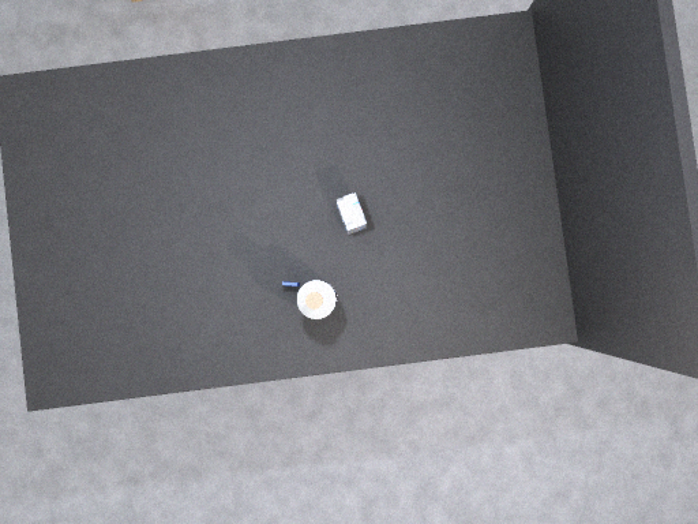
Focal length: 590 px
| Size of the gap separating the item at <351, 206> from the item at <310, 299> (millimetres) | 107 |
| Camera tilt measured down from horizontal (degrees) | 88 |
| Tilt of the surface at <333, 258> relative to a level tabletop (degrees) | 0 |
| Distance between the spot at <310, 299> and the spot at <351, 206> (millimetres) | 226 |
